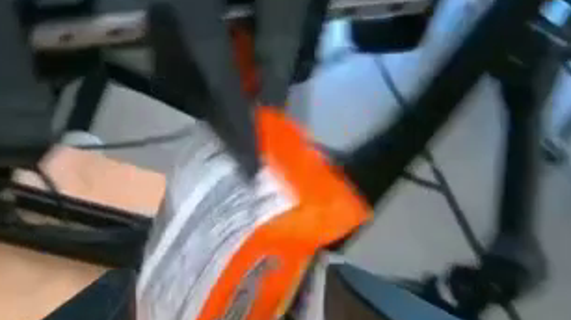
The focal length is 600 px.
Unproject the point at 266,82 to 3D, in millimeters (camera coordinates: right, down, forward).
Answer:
(-8, -30, 235)

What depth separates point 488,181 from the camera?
11.129ft

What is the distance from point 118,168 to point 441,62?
403mm

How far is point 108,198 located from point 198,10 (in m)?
0.499

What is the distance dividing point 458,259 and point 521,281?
6.553 ft

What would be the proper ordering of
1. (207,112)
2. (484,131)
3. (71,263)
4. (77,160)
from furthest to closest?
(484,131) → (77,160) → (71,263) → (207,112)

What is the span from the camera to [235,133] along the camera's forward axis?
0.226m

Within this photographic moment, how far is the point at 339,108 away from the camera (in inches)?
126.48

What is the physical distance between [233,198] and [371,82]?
137.36 inches

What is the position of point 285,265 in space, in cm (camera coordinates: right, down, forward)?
(-0.1, 3.2, 18.8)

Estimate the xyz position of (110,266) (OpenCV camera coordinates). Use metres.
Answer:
(-0.188, 0.115, 0.625)

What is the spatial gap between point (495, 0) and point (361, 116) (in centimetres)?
276.6

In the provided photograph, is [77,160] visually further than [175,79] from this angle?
Yes

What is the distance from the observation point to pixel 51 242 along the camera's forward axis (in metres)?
0.590

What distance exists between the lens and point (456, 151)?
3.469 m

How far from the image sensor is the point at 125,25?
0.251 meters

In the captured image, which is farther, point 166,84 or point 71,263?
point 71,263

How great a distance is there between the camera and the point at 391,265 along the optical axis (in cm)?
243.2

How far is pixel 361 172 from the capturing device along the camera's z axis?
605 mm

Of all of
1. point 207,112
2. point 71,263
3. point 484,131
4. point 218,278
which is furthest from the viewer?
point 484,131

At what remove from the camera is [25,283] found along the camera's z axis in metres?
0.554

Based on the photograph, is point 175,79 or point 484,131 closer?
point 175,79

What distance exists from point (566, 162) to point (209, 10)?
4077 mm
